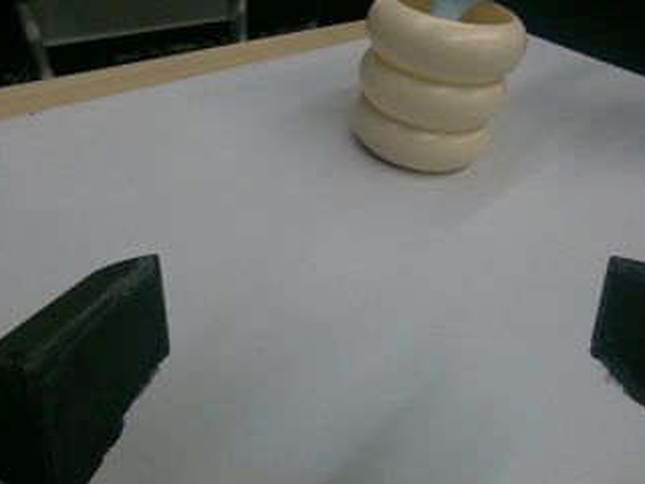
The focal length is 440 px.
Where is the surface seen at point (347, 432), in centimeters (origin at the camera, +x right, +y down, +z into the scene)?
(1.0, 7.5, 17.1)

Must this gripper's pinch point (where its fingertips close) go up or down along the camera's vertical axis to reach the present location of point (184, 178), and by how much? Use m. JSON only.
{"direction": "up", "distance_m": 0.047}

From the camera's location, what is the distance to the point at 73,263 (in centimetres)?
21.8

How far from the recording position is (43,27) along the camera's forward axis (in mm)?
1373

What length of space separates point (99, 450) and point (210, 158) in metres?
0.249

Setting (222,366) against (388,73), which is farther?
(388,73)

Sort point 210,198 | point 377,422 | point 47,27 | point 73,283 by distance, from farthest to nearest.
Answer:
point 47,27, point 210,198, point 73,283, point 377,422

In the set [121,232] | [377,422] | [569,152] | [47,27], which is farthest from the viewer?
[47,27]

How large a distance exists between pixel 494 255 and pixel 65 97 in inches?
14.28

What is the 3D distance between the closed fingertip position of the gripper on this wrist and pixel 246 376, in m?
0.097

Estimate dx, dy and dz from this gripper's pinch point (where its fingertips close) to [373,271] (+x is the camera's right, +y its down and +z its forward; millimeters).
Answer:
(14, 8, 123)

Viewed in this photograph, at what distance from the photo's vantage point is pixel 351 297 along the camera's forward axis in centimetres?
22.1

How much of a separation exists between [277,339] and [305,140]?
0.571 feet

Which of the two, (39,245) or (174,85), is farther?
(174,85)

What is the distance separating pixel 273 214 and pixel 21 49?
1532mm

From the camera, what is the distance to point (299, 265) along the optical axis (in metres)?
0.233

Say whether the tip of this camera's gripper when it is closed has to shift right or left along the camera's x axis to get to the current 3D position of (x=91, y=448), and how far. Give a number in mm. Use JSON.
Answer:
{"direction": "left", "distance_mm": 47}

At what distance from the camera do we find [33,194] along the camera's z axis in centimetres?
25.1

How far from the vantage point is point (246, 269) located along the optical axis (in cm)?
22.7

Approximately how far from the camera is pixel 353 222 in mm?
263

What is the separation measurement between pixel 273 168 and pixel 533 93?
1.015 feet

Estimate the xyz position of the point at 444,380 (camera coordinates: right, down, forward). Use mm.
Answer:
(54, 61, 192)

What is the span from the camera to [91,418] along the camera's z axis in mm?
64

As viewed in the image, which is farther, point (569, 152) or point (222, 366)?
point (569, 152)

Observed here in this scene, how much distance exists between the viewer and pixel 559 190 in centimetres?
31.5

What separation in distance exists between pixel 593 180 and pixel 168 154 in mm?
316

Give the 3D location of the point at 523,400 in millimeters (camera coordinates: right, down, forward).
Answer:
(89, 70, 189)
